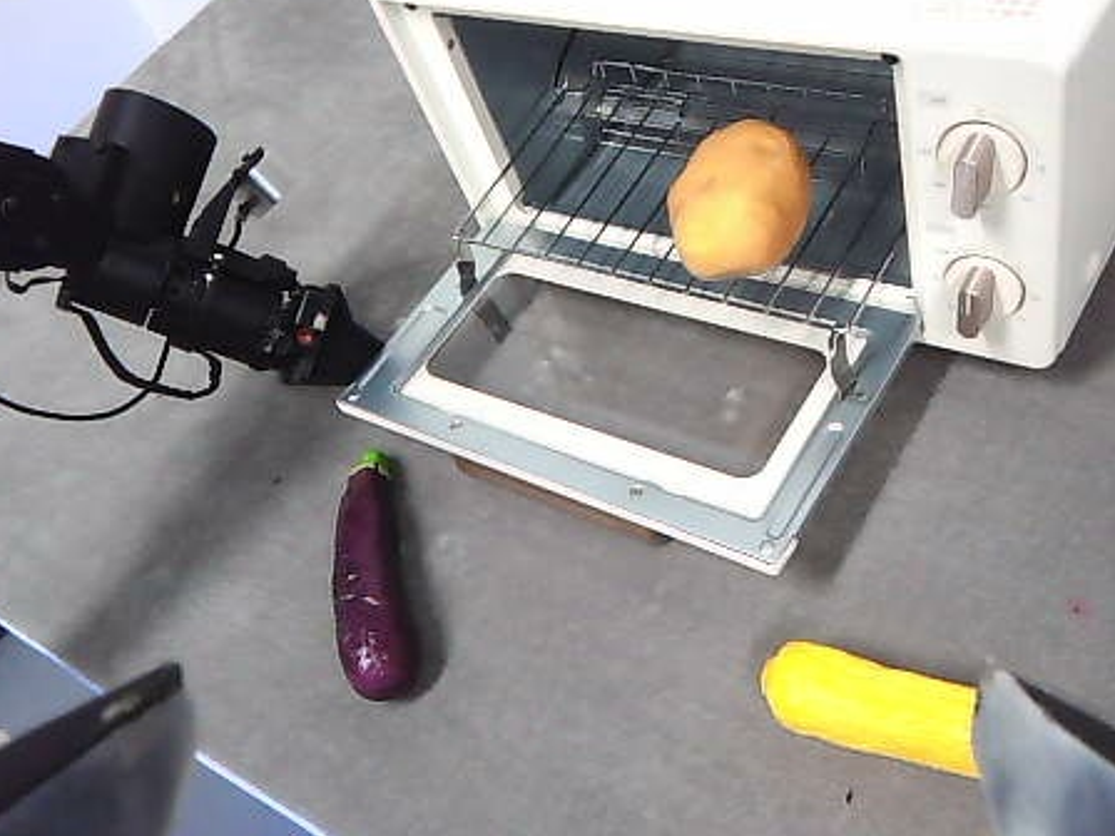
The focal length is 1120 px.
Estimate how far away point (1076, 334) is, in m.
0.583
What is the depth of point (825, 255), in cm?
58.0
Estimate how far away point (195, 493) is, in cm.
69.6
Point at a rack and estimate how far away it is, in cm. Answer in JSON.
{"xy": [576, 195], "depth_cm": 69.5}
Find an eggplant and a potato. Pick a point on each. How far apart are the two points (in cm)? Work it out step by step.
Eggplant: at (377, 640), depth ≈ 55.3 cm
Potato: at (742, 192), depth ≈ 51.9 cm
Difference across the image ≈ 27.6 cm
Depth difference = 55.3 - 51.9 = 3.4 cm
Total distance = sqrt(difference across the image^2 + depth difference^2) = sqrt(27.6^2 + 3.4^2) = 27.8 cm
